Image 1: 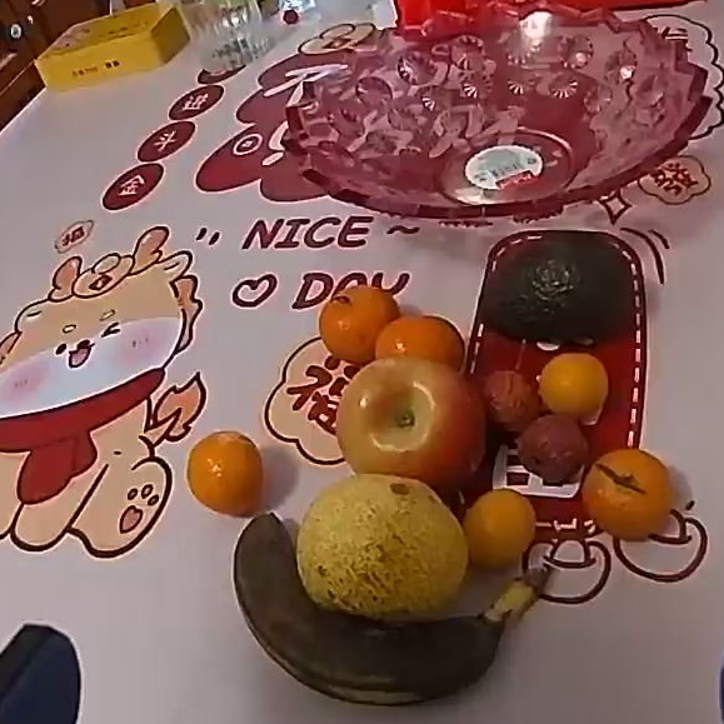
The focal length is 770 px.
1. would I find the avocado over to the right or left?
Right.
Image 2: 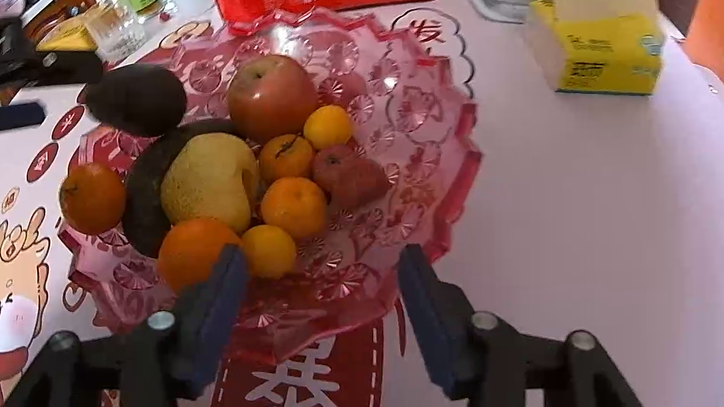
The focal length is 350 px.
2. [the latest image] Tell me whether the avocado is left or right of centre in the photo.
Left.
